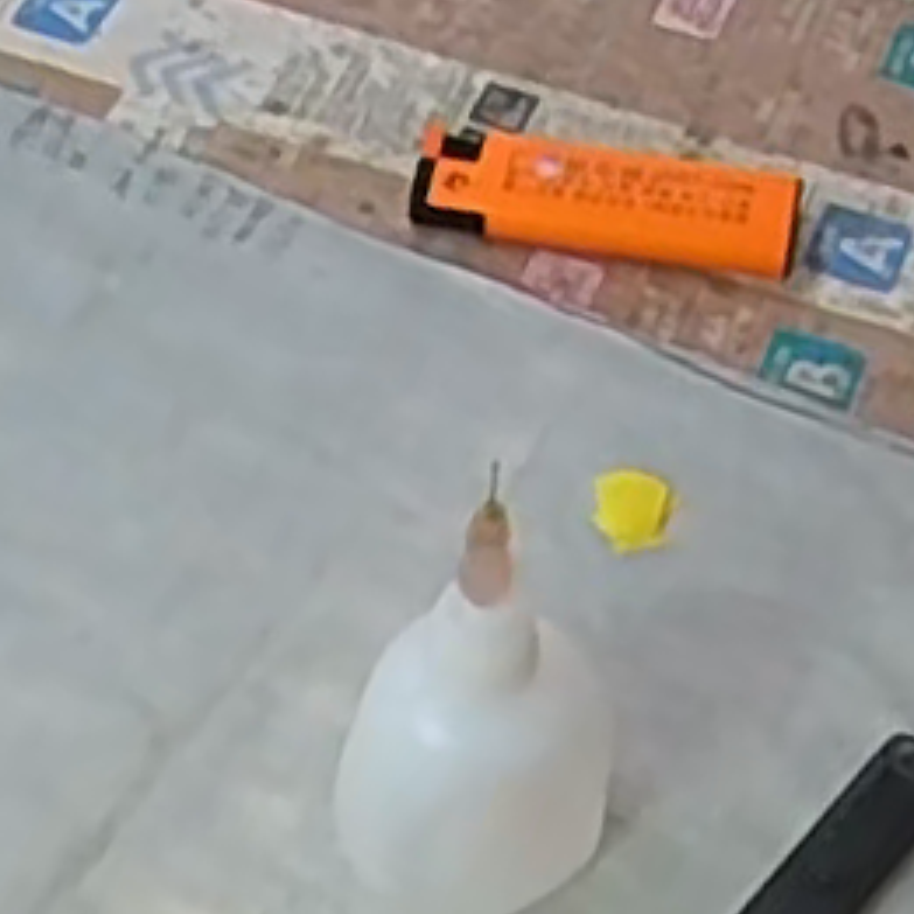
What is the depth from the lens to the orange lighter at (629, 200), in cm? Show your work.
Opposite edges: (414, 174), (799, 231)
Actual span parallel to the image plane ≈ 8.3 cm
Span in pixels = √((799 - 414)² + (231 - 174)²) = 389 px
Focal length ≈ 1970 px
Distance from the camera = focal length × actual span / span in pixels = 1970 × 8.3 / 389 = 42.0 cm
